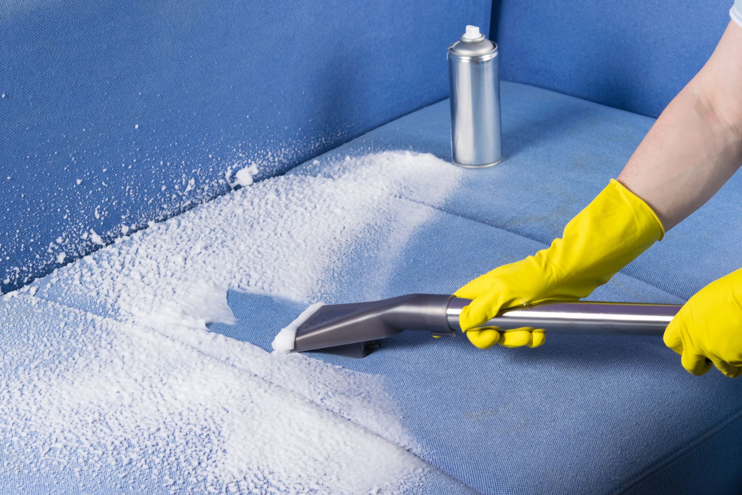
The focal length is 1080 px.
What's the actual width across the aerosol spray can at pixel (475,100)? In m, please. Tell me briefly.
0.07m wide.
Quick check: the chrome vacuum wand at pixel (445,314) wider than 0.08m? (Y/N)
N
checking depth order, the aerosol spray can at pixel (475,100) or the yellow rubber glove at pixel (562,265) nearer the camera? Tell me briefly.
The yellow rubber glove is closest.
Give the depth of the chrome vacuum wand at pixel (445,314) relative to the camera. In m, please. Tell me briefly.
Estimated at 1.17m.
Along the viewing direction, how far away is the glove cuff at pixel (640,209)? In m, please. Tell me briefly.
Estimated at 1.22m.
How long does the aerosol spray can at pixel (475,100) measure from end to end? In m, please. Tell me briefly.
About 0.21m.
